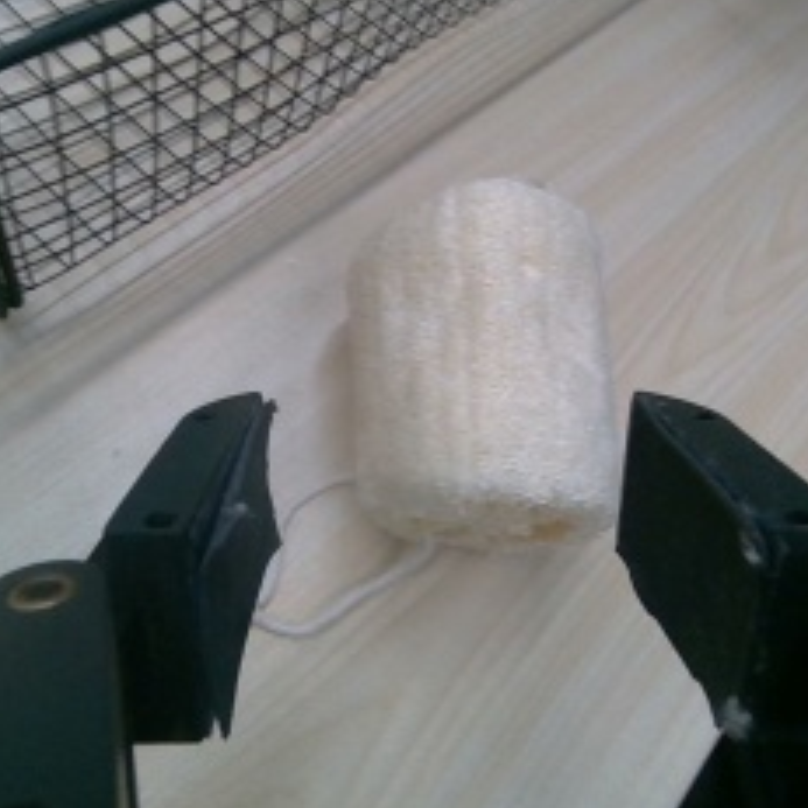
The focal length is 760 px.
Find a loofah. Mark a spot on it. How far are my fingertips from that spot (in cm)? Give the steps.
Where the fingertips would meet: pixel (439, 453), depth ≈ 11.4 cm
Loofah: pixel (491, 383), depth ≈ 16.3 cm
Forward = object depth - fingertip depth = 16.3 - 11.4 = 4.9 cm
Right of the fingertips ≈ 1.5 cm
Down from the fingertips ≈ -1.2 cm
Distance = √(forward² + right² + down²) = √(4.9² + 1.5² + (-1.2)²) = 5.3 cm
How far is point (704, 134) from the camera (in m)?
0.316
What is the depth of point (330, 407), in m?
0.216
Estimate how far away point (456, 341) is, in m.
0.168
